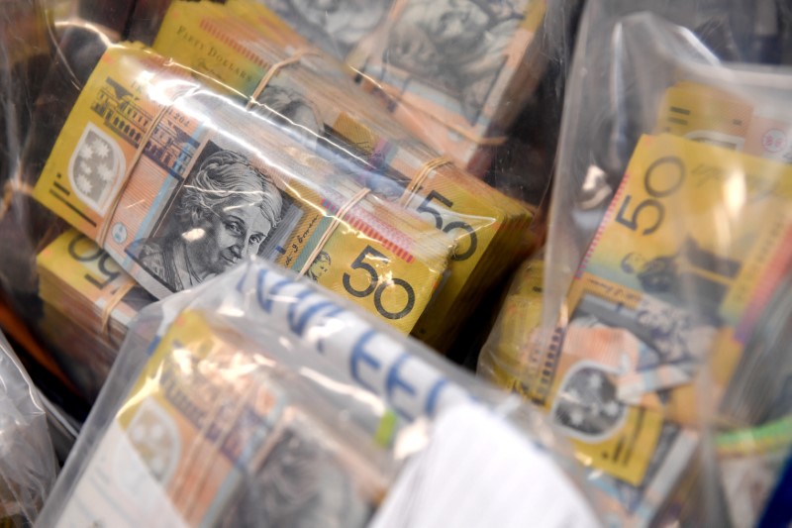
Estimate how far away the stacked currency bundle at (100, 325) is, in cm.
66.9
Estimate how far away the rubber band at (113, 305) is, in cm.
65.8
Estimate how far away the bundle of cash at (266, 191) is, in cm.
65.0
